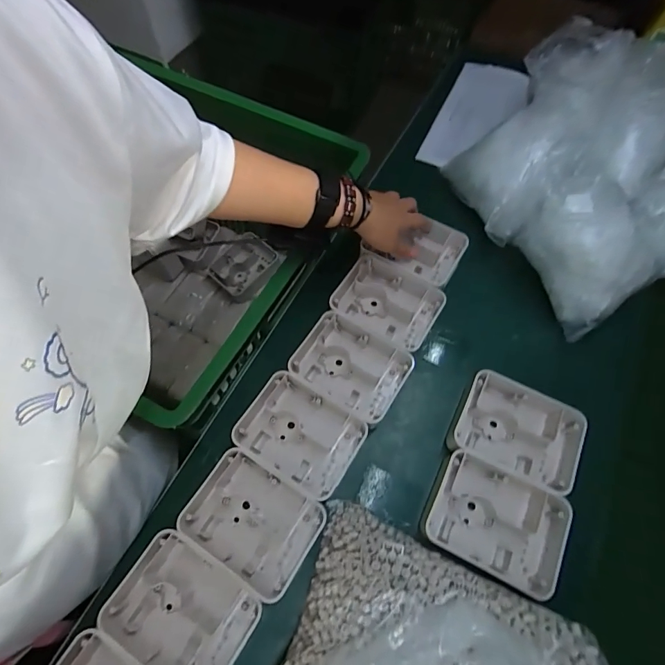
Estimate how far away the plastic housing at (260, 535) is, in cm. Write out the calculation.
Opposite edges: (197, 490), (301, 565)
True span: about 13.4 cm
Span in pixels = sqrt((301 - 197)^2 + (565 - 490)^2) = 128 px
Focal length: about 400 px
Depth = focal length * true span / span in pixels = 400 * 13.4 / 128 = 41.9 cm
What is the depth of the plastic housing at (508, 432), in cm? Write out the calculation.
Opposite edges: (462, 407), (580, 456)
True span: about 14.8 cm
Span in pixels = sqrt((580 - 462)^2 + (456 - 407)^2) = 128 px
Depth = focal length * true span / span in pixels = 400 * 14.8 / 128 = 46.2 cm
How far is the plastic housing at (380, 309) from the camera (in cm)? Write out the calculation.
Opposite edges: (345, 277), (432, 326)
True span: about 13.3 cm
Span in pixels = sqrt((432 - 345)^2 + (326 - 277)^2) = 100 px
Depth = focal length * true span / span in pixels = 400 * 13.3 / 100 = 53.2 cm
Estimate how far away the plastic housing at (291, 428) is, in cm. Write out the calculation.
Opposite edges: (251, 405), (348, 468)
True span: about 13.4 cm
Span in pixels = sqrt((348 - 251)^2 + (468 - 405)^2) = 116 px
Depth = focal length * true span / span in pixels = 400 * 13.4 / 116 = 46.2 cm
